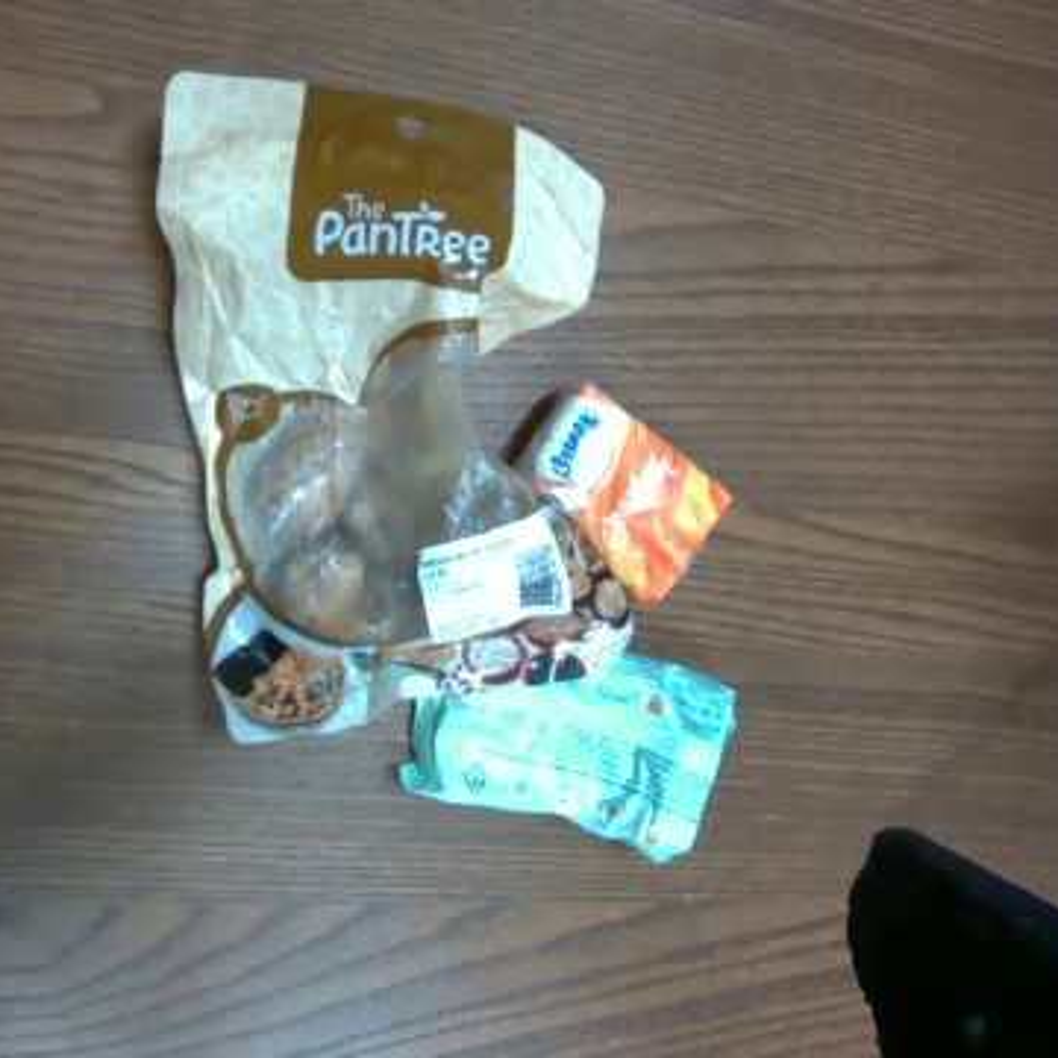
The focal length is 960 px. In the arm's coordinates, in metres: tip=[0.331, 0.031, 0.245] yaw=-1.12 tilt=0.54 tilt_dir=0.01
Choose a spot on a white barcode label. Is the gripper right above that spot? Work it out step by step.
White barcode label: at (492, 577)
Going straight down, the gripper lands at: (216, 647)
Error right in the image ≈ 0.085 m
Error up in the image ≈ 0.026 m
Image right, in the arm's axes = (cos(yaw), sin(yaw)) = (cos(-1.12), sin(-1.12)) = (0.436, -0.900)
Image up, in the arm's axes = (-sin(yaw), cos(yaw)) = (0.900, 0.436)
Move = error right × image right + error up × image up = 0.085 × (0.436, -0.900) + 0.026 × (0.900, 0.436) = (0.060, -0.065) m
Goal = tip + move = (0.331, 0.031) + (0.060, -0.065) = (0.391, -0.034) m
Distance to move = √(0.060² + (-0.065)²) = 0.088 m
Lined up (within 0.02 m)? 0.088 ≥ 0.02, so no
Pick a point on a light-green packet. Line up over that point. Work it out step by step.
Light-green packet: at (598, 750)
Going straight down, the gripper lands at: (216, 647)
Error right in the image ≈ 0.136 m
Error up in the image ≈ -0.037 m
Image right, in the arm's axes = (cos(yaw), sin(yaw)) = (cos(-1.12), sin(-1.12)) = (0.436, -0.900)
Image up, in the arm's axes = (-sin(yaw), cos(yaw)) = (0.900, 0.436)
Move = error right × image right + error up × image up = 0.136 × (0.436, -0.900) + (-0.037) × (0.900, 0.436) = (0.026, -0.139) m
Goal = tip + move = (0.331, 0.031) + (0.026, -0.139) = (0.357, -0.108) m
Distance to move = √(0.026² + (-0.139)²) = 0.141 m
Already lined up (within 0.02 m)? 0.141 ≥ 0.02, so no
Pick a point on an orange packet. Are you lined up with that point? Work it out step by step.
Orange packet: at (642, 501)
Going straight down, the gripper lands at: (216, 647)
Error right in the image ≈ 0.152 m
Error up in the image ≈ 0.053 m
Image right, in the arm's axes = (cos(yaw), sin(yaw)) = (cos(-1.12), sin(-1.12)) = (0.436, -0.900)
Image up, in the arm's axes = (-sin(yaw), cos(yaw)) = (0.900, 0.436)
Move = error right × image right + error up × image up = 0.152 × (0.436, -0.900) + 0.053 × (0.900, 0.436) = (0.114, -0.114) m
Goal = tip + move = (0.331, 0.031) + (0.114, -0.114) = (0.445, -0.083) m
Distance to move = √(0.114² + (-0.114)²) = 0.161 m
Lined up (within 0.02 m)? 0.161 ≥ 0.02, so no
